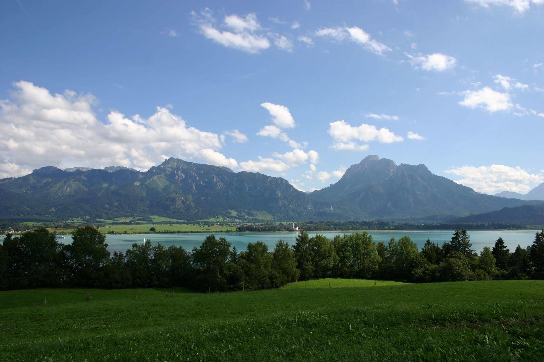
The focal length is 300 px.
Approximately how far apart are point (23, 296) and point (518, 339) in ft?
164

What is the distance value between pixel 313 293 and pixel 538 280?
32792 millimetres

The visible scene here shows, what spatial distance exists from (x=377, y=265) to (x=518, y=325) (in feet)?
176

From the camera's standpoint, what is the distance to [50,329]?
651 inches

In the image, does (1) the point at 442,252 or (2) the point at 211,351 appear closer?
(2) the point at 211,351

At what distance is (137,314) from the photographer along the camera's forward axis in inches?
818

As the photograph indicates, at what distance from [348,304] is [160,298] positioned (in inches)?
868

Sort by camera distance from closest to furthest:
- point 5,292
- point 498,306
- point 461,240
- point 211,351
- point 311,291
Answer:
point 211,351, point 498,306, point 311,291, point 5,292, point 461,240

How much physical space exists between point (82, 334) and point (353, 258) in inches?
2041

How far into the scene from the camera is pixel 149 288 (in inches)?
1918

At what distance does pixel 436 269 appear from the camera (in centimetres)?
4903

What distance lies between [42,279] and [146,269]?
48.4 ft

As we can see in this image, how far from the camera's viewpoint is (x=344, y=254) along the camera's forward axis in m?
58.8

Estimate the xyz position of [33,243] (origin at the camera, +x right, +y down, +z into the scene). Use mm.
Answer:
(-37599, 9893, 47031)

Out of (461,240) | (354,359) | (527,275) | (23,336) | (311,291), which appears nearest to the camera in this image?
(354,359)

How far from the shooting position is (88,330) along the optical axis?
15266 mm

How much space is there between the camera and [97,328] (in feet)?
51.6

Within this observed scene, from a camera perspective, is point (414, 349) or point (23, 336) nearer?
point (414, 349)

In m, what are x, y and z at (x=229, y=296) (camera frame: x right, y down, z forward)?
(-4.53, 12.31, 31.62)

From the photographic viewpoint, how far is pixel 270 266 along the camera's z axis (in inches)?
1965

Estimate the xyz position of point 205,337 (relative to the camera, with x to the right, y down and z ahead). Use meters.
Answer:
(-1.87, 4.37, 8.34)

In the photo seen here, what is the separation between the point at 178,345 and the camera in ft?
25.6

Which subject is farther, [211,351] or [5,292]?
[5,292]
